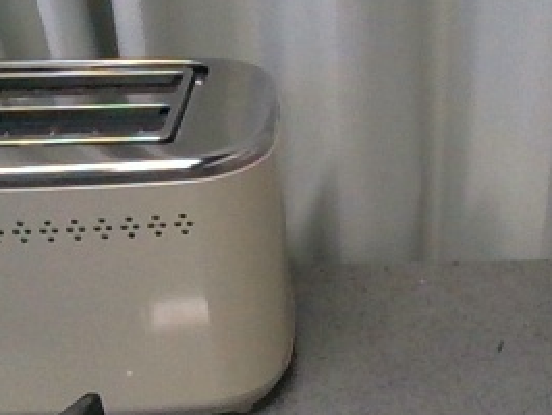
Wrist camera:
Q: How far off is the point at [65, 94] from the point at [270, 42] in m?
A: 0.180
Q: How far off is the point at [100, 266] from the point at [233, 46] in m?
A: 0.255
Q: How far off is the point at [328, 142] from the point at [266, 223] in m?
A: 0.188
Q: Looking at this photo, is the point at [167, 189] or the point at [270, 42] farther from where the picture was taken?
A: point at [270, 42]
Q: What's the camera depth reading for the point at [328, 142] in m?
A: 0.625
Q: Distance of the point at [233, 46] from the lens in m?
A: 0.632
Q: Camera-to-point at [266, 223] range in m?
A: 0.452
